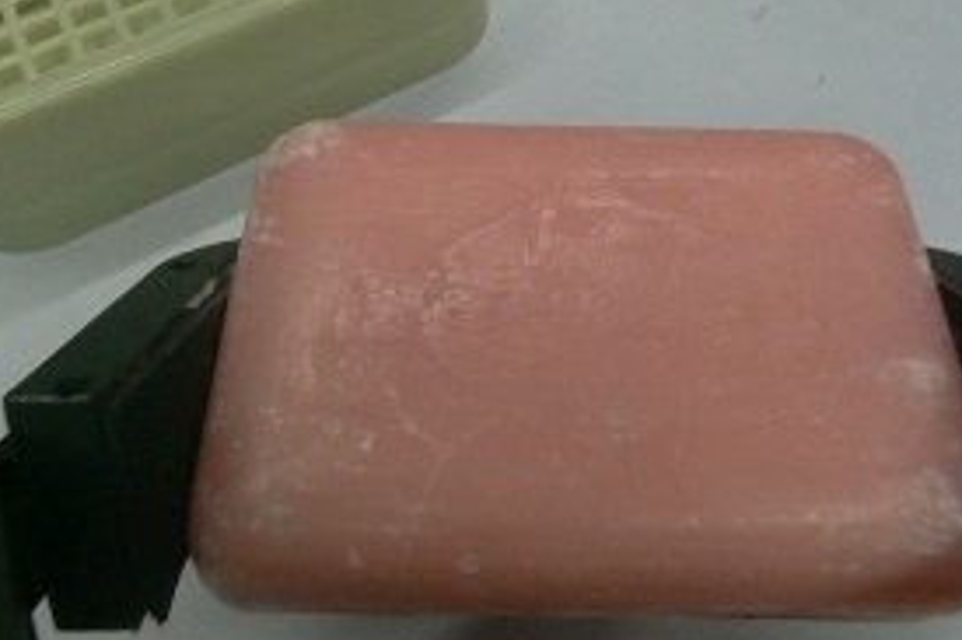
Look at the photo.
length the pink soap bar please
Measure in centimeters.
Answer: 6.6 cm.
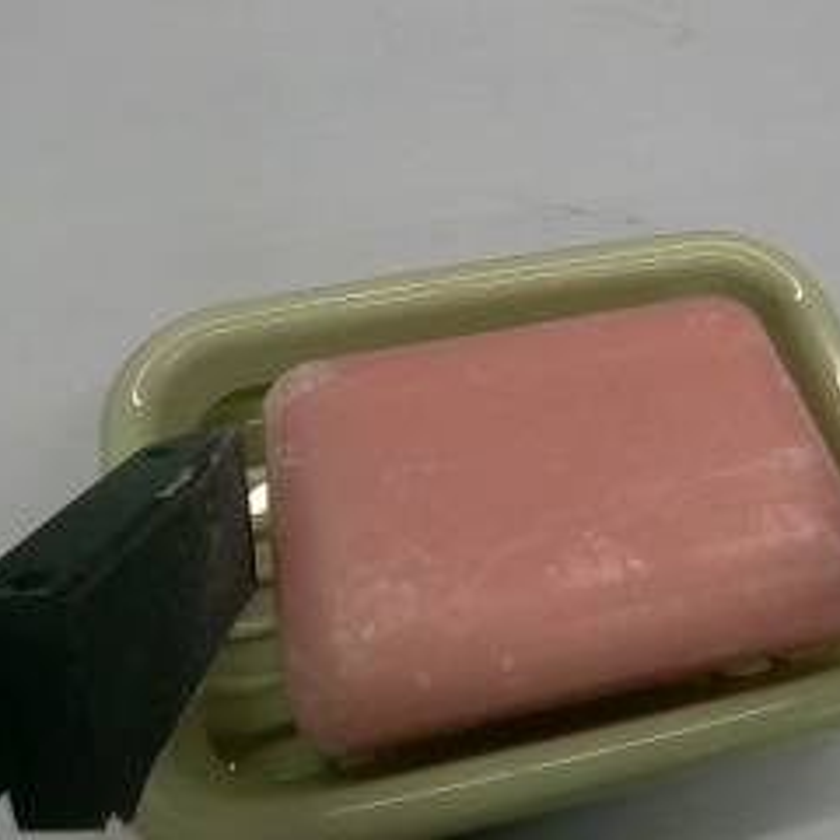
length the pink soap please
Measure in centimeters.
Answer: 7.5 cm.
